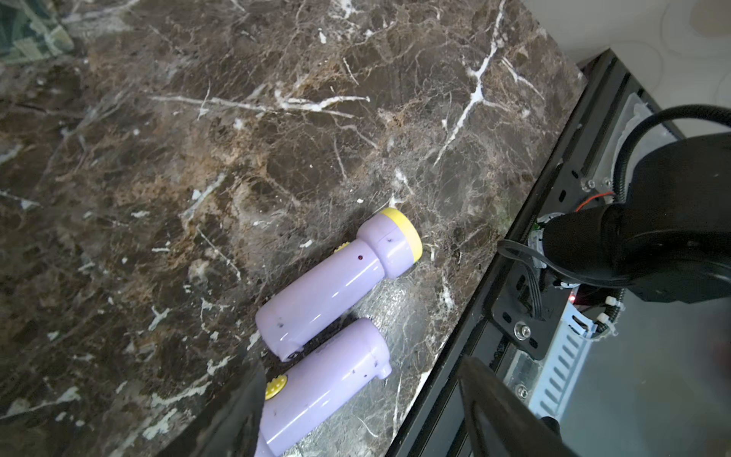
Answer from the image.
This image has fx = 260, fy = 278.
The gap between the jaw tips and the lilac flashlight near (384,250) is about 9.0 cm.
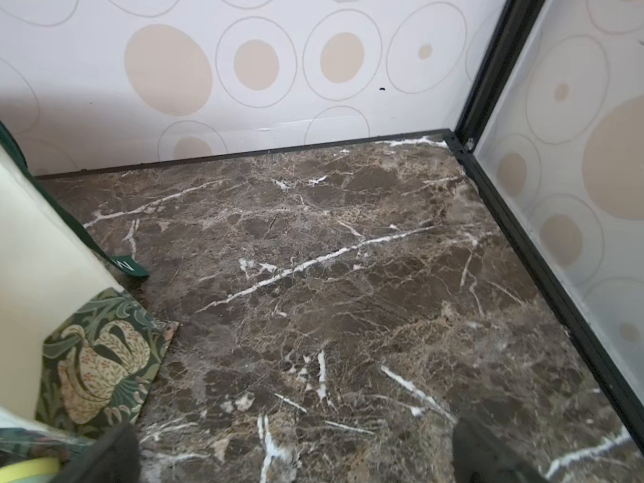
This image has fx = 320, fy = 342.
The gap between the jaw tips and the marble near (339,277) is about 25.3 cm.
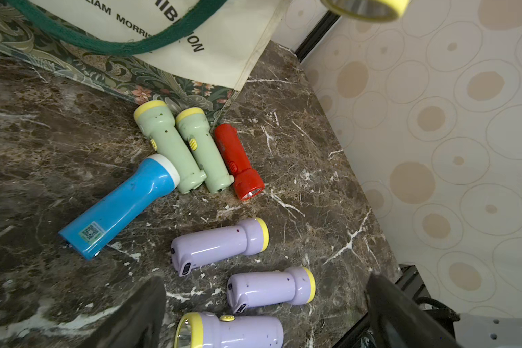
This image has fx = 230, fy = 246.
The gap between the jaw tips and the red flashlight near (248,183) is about 24.6 cm.
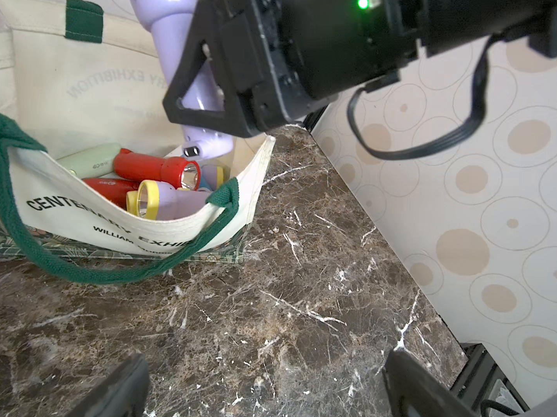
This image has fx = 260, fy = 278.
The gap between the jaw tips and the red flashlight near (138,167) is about 32.2 cm.
